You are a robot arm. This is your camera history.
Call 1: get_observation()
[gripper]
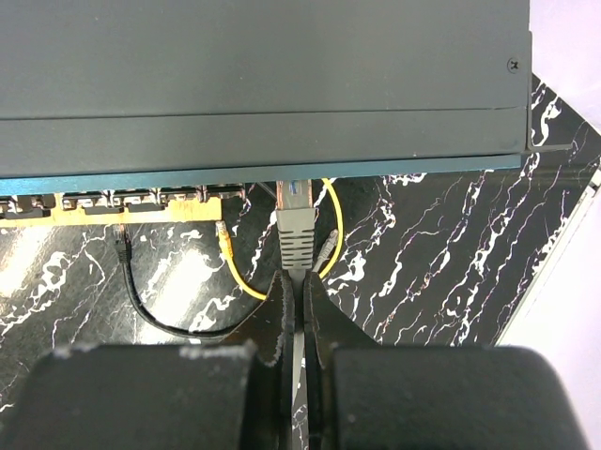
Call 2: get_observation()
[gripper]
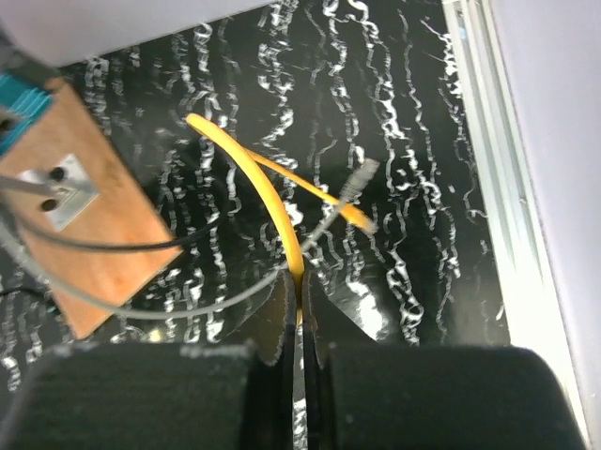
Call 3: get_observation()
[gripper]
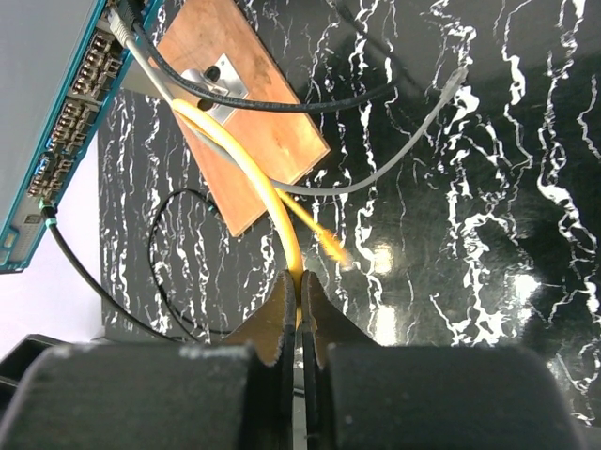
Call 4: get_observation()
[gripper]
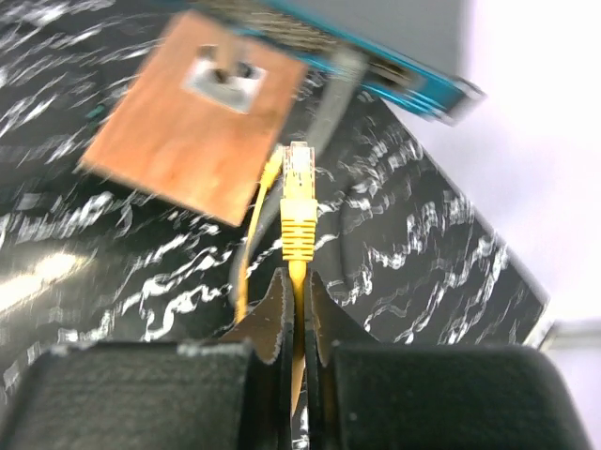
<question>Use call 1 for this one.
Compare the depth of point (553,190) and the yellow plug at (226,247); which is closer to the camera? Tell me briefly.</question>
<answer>I'd say the yellow plug at (226,247).</answer>
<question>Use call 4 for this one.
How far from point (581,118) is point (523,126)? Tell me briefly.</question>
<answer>Estimated: 7.1cm.</answer>
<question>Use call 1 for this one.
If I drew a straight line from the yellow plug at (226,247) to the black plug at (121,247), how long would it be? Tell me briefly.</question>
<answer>Just about 11.2cm.</answer>
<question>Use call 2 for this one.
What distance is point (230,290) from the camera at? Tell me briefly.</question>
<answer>That's 54.4cm.</answer>
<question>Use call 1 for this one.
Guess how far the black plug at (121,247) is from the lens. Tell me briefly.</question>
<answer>Somewhere near 39.9cm.</answer>
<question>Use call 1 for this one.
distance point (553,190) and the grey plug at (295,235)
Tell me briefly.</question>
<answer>I'd say 55.1cm.</answer>
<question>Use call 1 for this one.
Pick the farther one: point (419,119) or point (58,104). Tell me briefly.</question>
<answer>Point (419,119), it's more distant.</answer>
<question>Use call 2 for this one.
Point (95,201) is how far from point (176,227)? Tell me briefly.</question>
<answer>Roughly 15.4cm in a straight line.</answer>
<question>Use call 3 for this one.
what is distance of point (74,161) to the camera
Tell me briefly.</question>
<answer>Roughly 36.2cm from the viewpoint.</answer>
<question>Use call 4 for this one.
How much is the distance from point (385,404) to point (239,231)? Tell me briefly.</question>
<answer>Close to 50.5cm.</answer>
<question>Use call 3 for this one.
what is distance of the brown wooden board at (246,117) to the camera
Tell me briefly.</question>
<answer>It's 60.0cm away.</answer>
